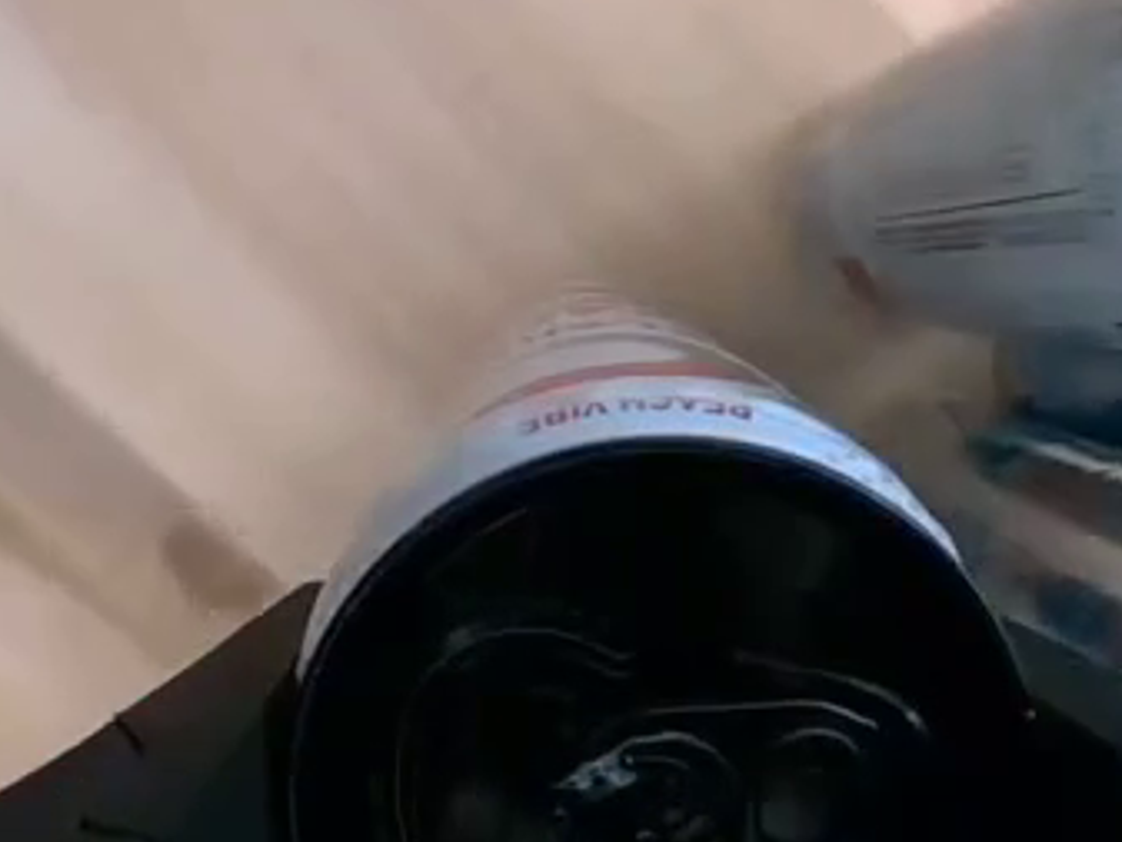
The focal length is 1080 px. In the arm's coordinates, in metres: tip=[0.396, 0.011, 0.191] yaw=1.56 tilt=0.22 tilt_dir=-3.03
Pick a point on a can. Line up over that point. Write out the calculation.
Can: pixel (644, 743)
Spot straight below the gripper: (653, 625)
Error right in the picture ≈ -0.003 m
Error up in the picture ≈ 0.002 m
Picture right, in the arm's axes = (cos(yaw), sin(yaw)) = (cos(1.56), sin(1.56)) = (0.011, 1.000)
Picture up, in the arm's axes = (-sin(yaw), cos(yaw)) = (-1.000, 0.011)
Move = error right · picture right + error up · picture up = -0.003 · (0.011, 1.000) + 0.002 · (-1.000, 0.011) = (-0.002, -0.003) m
Goal = tip + move = (0.396, 0.011) + (-0.002, -0.003) = (0.394, 0.008) m
Distance to move = √((-0.002)² + (-0.003)²) = 0.004 m
Lined up before moving (within 0.02 m)? 0.004 < 0.02, so yes
